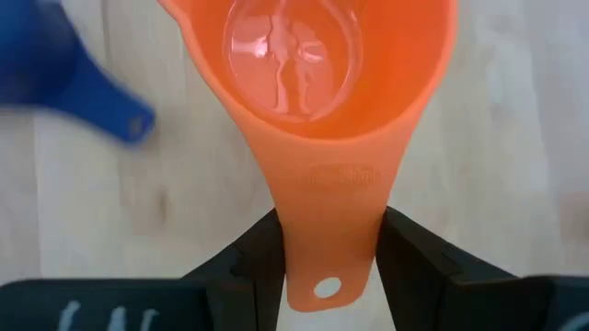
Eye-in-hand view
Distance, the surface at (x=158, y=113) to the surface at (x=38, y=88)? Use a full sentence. The actual distance between the surface at (x=158, y=113) and the surface at (x=38, y=88) is close to 6.7 cm.
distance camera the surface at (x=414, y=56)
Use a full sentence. The surface at (x=414, y=56) has a depth from the camera of 9.3 cm.
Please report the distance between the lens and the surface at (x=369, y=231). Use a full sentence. In this image, the depth of the surface at (x=369, y=231) is roughly 9.9 cm.
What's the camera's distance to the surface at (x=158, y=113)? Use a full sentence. In camera coordinates, the surface at (x=158, y=113) has a depth of 19.9 cm.
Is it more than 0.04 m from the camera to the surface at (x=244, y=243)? yes
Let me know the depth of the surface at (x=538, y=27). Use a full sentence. From the lens, the surface at (x=538, y=27) is about 25.2 cm away.
